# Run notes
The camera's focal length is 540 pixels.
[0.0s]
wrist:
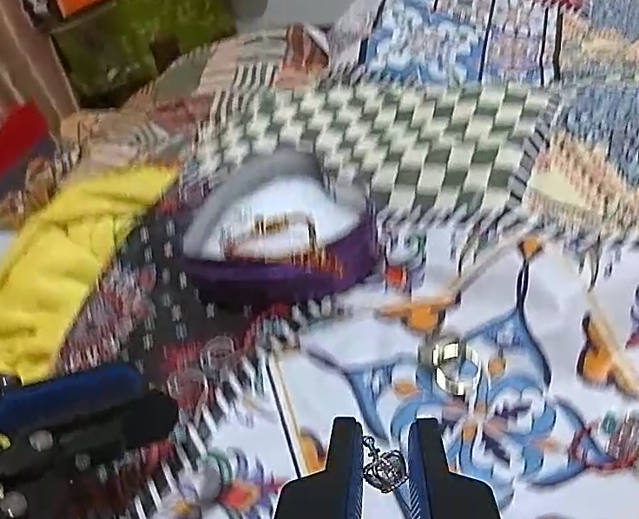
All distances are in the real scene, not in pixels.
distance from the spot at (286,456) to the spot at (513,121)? It comes to 0.222 m.
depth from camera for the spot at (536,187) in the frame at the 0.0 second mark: 0.255 m from the camera.
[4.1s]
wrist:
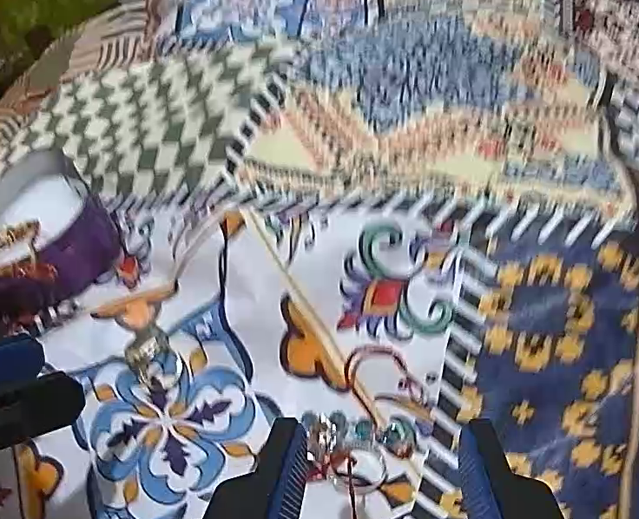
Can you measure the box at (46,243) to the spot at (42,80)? 0.931 m
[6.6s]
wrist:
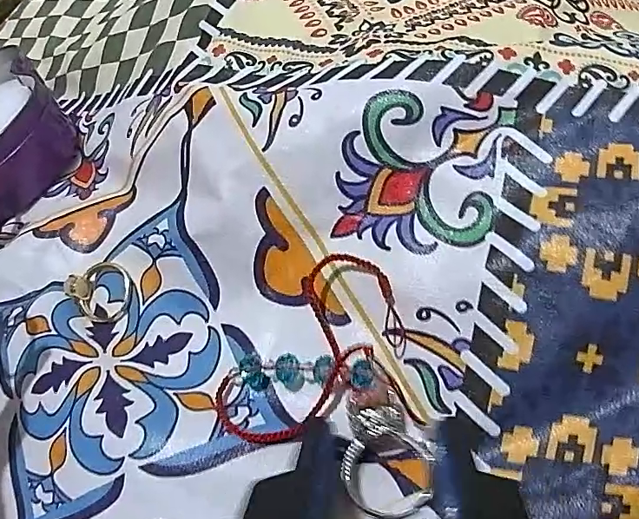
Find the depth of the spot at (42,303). Maybe 0.163 m.
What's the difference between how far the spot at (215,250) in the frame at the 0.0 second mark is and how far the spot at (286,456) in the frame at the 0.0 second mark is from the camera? Looks like 0.073 m.
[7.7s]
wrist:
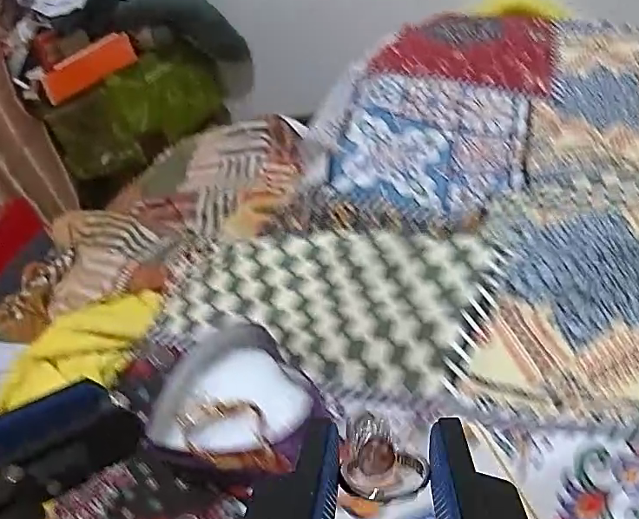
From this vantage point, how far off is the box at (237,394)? The depth is 0.305 m.
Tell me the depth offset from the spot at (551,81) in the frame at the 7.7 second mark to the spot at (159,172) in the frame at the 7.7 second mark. It's 0.552 m farther away.
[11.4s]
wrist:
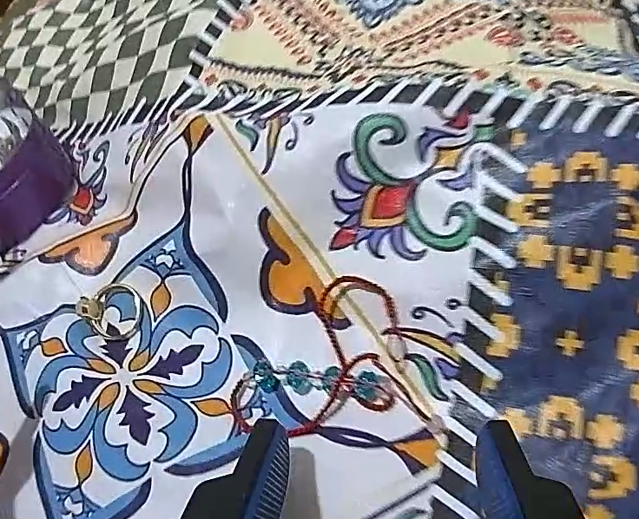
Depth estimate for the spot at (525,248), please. That's 0.137 m.
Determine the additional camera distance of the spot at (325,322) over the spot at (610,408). Close to 0.032 m.
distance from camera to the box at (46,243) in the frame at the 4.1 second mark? 0.230 m or so.
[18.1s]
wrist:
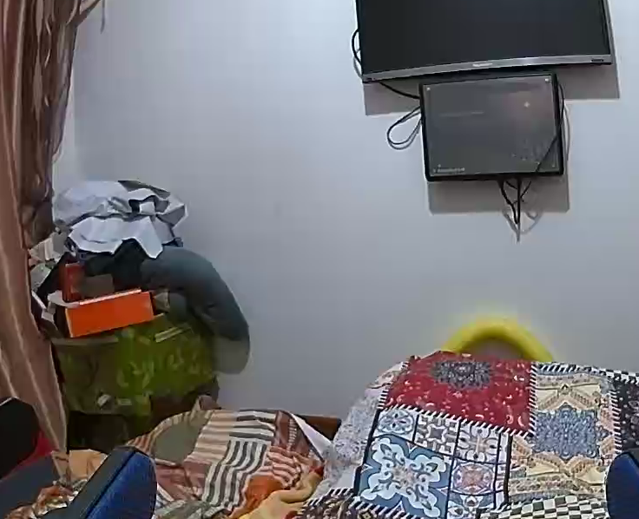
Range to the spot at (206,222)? 1.920 m.
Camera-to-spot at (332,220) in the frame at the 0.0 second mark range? Its depth is about 0.280 m.
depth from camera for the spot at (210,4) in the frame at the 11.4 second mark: Close to 0.207 m.
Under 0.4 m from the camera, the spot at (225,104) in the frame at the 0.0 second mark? No
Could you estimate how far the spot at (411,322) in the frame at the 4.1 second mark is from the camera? The camera is 0.189 m from the spot at (411,322) in the frame at the 4.1 second mark.
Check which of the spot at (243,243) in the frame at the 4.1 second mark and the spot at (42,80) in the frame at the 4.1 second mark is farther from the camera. The spot at (42,80) in the frame at the 4.1 second mark is the farther one.
